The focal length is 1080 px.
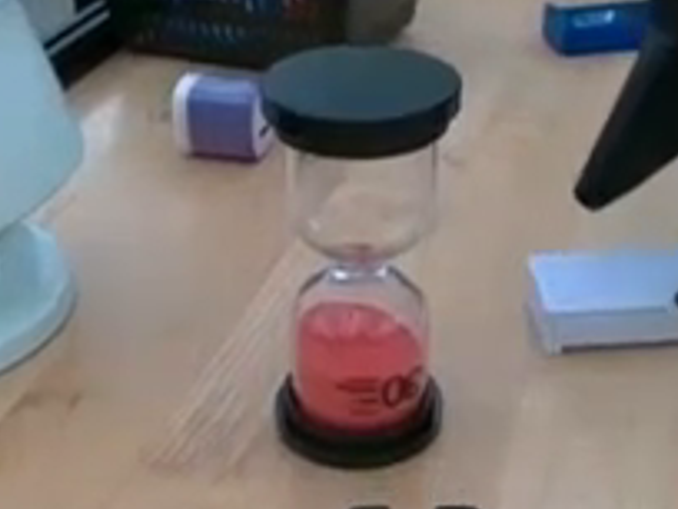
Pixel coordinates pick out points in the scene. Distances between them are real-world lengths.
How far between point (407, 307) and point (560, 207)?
0.461 ft

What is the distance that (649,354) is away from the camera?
0.32m

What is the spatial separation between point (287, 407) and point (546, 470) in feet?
0.23

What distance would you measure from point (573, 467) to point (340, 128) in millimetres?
110

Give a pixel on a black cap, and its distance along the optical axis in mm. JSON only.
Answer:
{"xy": [363, 94], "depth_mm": 240}

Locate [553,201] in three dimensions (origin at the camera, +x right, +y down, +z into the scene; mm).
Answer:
(79, -19, 406)

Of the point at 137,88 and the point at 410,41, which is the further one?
the point at 410,41

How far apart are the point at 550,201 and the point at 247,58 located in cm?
19.4

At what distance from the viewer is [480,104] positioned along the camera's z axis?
488 mm

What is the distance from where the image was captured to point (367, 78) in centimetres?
24.9

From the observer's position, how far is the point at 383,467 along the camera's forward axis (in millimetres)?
278

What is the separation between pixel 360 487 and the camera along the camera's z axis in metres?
0.27

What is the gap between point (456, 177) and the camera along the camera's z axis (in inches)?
16.76

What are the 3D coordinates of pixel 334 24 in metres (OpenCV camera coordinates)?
(-0.003, -0.104, 0.507)

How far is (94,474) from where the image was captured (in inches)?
11.03

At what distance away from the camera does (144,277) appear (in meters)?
0.37

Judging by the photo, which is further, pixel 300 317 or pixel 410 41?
pixel 410 41

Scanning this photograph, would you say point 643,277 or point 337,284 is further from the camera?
point 643,277
